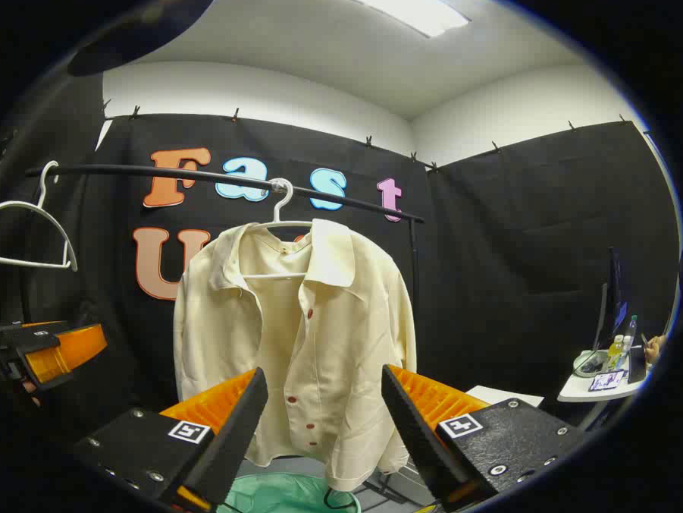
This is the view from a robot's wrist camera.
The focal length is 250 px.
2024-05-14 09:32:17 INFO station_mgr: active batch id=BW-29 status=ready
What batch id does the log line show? The batch id is BW-29.
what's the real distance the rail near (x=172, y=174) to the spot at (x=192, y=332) approx. 32 centimeters
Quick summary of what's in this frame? A cream button-up shirt hangs on a white hanger from a black rack, with orange-padded grippers in front and colorful letters on a black backdrop behind.
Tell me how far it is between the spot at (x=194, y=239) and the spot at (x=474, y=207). approx. 157 centimeters
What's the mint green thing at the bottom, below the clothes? It looks like a round, open-topped basket or bin.
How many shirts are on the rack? There is one shirt on the rack.
